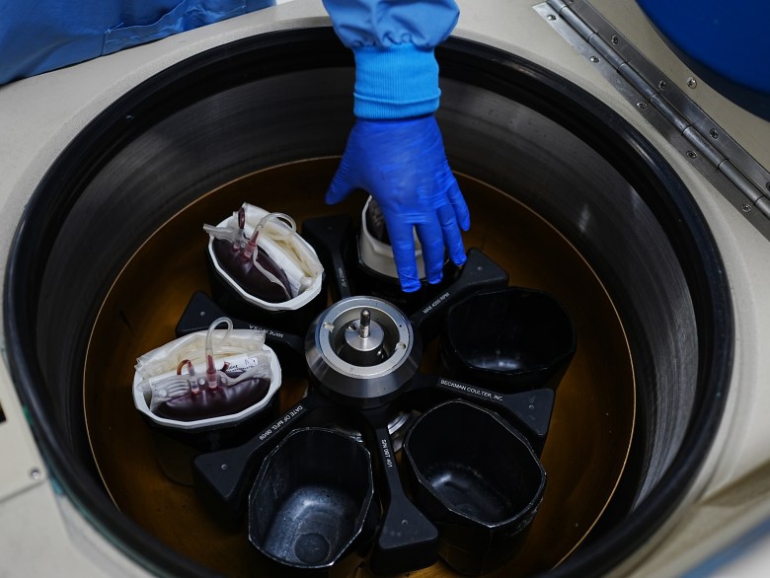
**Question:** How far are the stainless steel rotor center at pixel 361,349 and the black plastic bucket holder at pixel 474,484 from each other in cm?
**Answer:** About 19 centimetres

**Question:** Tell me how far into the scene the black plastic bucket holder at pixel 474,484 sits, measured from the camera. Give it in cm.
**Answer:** About 125 centimetres

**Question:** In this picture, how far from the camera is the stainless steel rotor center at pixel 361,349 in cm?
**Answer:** About 123 centimetres

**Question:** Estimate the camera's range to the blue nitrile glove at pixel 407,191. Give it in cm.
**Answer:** About 123 centimetres

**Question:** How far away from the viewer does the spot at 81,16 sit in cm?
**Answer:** About 120 centimetres

